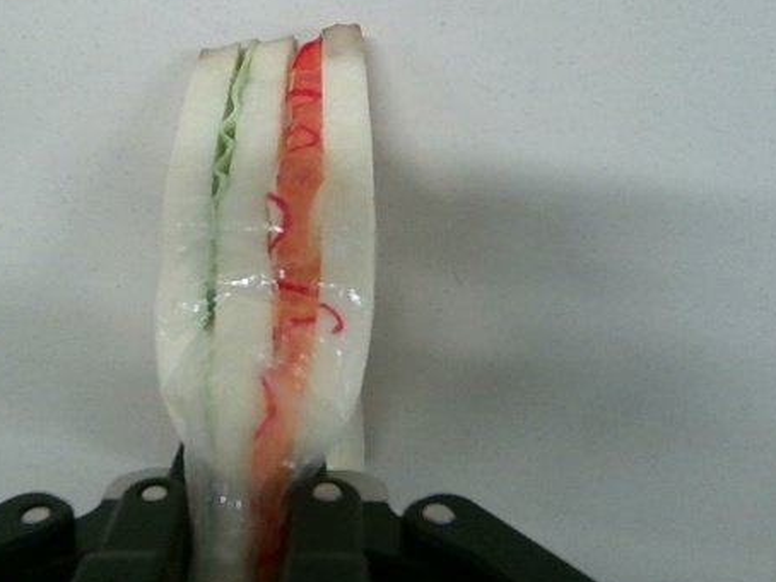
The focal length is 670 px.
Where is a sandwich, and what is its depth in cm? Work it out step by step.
Pixel: (269, 288)
Edge pixels: (156, 327), (370, 327)
Size in pixels = 370 − 156 = 214 px
Real size ≈ 4.5 cm
Distance = focal length × real size / size in pixels = 670 × 4.5 / 214 = 14.1 cm
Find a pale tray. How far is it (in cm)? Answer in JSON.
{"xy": [648, 149], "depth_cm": 19.6}
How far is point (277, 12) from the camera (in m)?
0.193
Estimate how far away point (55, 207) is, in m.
0.212
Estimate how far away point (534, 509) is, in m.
0.228
